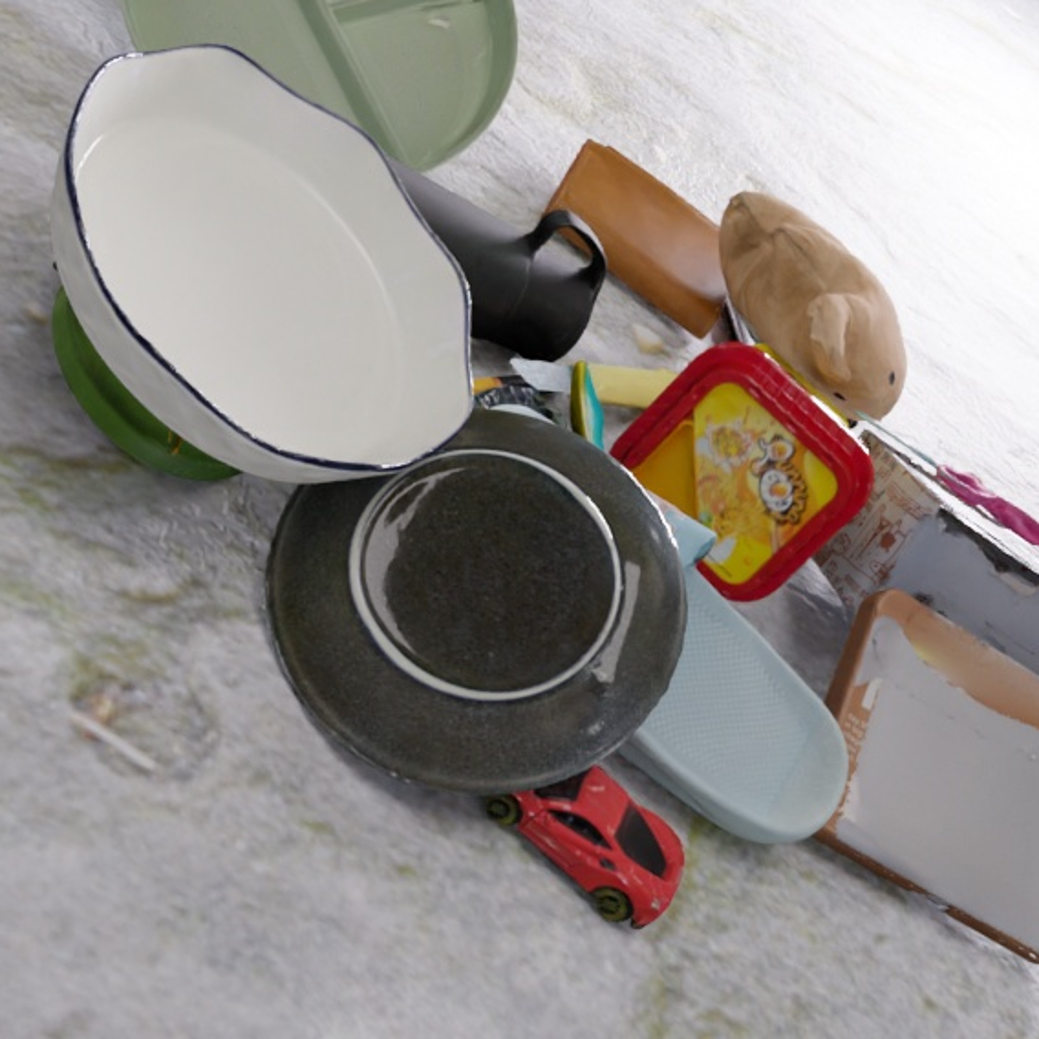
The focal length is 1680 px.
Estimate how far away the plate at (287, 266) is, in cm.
69.5
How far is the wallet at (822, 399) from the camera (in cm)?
112.7
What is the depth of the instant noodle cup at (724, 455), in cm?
91.4
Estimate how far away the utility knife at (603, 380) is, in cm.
93.7
